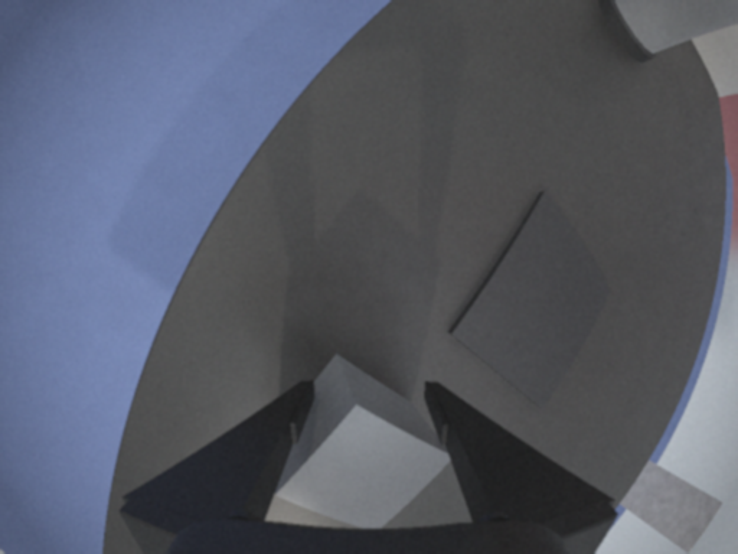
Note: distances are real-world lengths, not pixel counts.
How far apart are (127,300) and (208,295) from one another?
1069mm

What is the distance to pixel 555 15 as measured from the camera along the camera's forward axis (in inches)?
5.98

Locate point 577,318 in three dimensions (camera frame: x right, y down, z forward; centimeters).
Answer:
(13.5, 2.7, 16.8)

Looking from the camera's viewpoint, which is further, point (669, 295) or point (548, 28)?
point (669, 295)

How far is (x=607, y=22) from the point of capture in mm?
168

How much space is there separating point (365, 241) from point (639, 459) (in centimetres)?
46.0

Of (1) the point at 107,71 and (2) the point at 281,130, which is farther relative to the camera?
(1) the point at 107,71

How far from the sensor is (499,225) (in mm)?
152

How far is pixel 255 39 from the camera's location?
855mm

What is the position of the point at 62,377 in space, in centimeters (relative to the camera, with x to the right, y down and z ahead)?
(-128.1, 41.9, 78.6)

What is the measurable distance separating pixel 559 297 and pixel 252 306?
0.169 m

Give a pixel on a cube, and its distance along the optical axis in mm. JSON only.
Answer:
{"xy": [359, 450], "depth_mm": 93}

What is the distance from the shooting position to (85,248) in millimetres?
791

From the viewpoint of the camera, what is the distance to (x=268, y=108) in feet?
2.968

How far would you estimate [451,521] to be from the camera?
171 mm

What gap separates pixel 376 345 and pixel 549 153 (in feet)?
0.500

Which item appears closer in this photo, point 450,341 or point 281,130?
point 281,130

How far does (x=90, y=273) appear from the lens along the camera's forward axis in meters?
0.804
